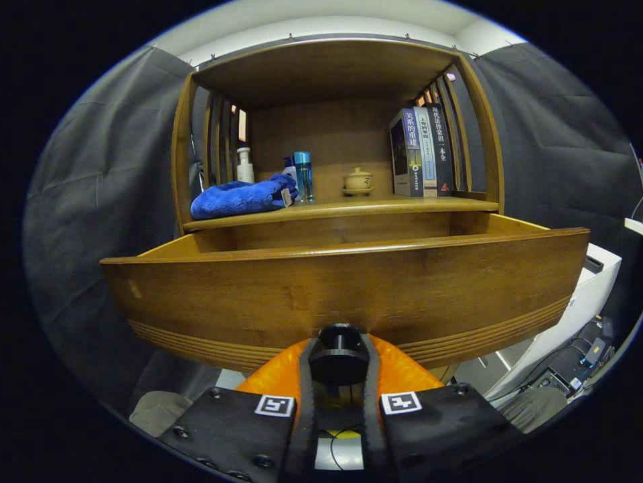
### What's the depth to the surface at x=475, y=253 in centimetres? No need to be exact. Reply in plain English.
The camera is separated from the surface at x=475, y=253 by 12 centimetres.

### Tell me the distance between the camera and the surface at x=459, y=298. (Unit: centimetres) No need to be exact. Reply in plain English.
Seen from the camera, the surface at x=459, y=298 lies at a depth of 13 centimetres.

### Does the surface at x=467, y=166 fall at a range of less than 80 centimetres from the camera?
yes

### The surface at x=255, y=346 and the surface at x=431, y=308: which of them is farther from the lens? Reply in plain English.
Between the surface at x=255, y=346 and the surface at x=431, y=308, the one lying at greater depth is the surface at x=255, y=346.

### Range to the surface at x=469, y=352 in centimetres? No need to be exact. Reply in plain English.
The depth at the surface at x=469, y=352 is 14 centimetres.

